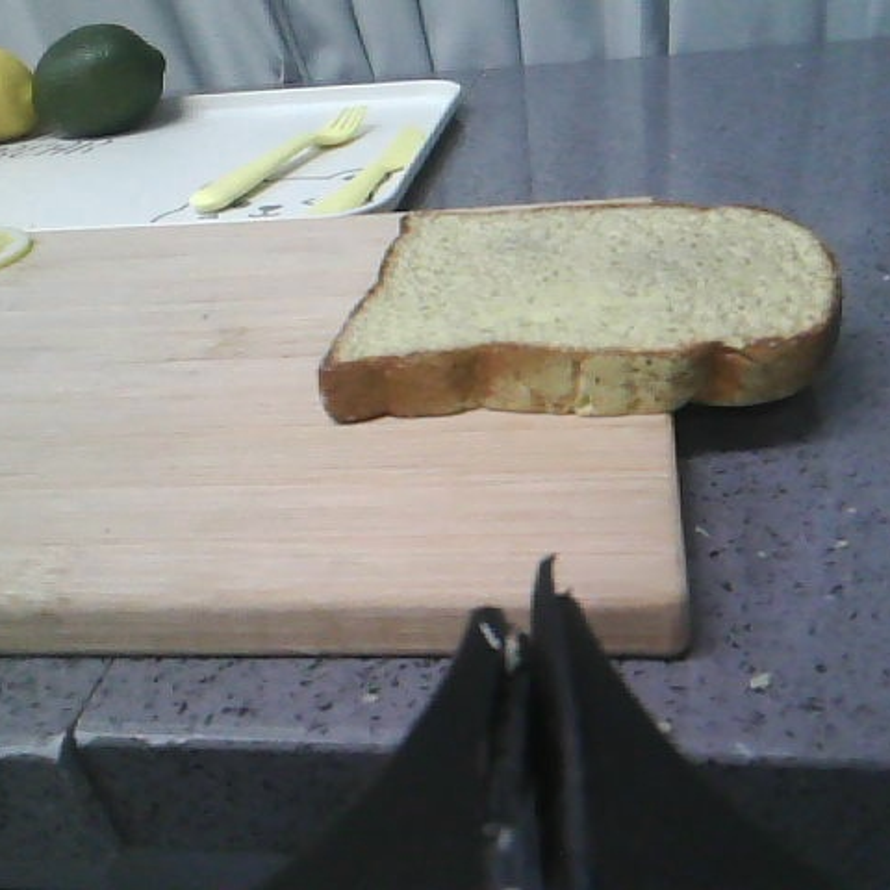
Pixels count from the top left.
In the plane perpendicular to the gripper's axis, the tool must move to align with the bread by 2.1cm right and 1.1cm up.
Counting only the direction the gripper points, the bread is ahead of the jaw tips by 15.6cm.
